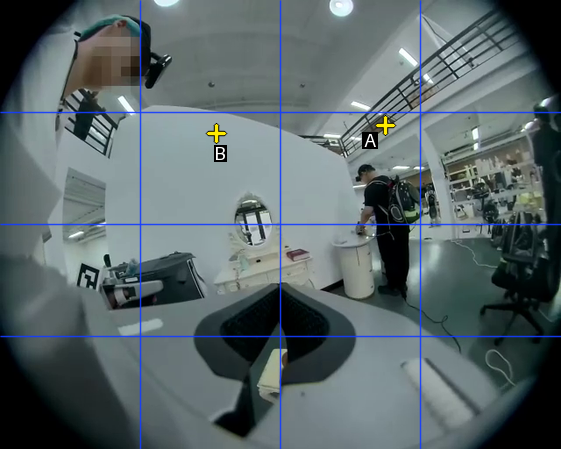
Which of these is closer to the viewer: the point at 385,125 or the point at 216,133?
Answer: point at 216,133
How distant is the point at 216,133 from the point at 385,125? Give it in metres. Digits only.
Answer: 4.04
